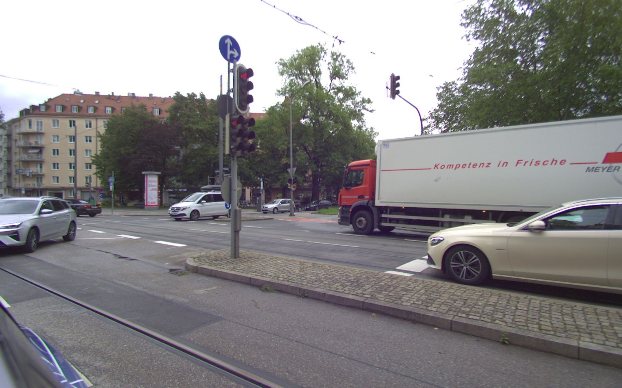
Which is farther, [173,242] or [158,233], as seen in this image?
[158,233]

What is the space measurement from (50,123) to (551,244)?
3283 inches

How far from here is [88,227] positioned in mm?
15972

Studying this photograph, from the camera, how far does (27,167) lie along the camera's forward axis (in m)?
64.8

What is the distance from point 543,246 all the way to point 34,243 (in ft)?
39.7

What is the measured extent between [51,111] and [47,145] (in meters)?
7.29

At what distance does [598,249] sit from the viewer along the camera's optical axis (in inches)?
172

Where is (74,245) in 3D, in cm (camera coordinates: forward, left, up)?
(1024, 732, -162)

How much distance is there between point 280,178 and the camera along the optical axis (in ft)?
150

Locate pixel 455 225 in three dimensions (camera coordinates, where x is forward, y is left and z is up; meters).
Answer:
(6.05, -2.80, -0.59)

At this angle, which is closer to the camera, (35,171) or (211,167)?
(211,167)

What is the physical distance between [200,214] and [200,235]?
9.71 meters

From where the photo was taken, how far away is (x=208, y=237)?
1172cm

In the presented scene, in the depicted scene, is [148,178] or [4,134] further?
[4,134]

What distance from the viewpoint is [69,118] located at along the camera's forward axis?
65929mm

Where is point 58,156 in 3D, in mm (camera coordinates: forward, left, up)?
(65825, 50506, 7294)

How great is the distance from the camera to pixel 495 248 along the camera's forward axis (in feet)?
16.7

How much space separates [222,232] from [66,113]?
72997 millimetres

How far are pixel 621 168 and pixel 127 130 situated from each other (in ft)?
149

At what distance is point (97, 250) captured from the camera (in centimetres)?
928

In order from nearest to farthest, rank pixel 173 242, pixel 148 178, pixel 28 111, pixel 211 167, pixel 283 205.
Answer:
pixel 173 242, pixel 283 205, pixel 148 178, pixel 211 167, pixel 28 111

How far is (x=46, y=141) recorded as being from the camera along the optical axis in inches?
2568

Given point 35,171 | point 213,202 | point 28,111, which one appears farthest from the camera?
point 28,111
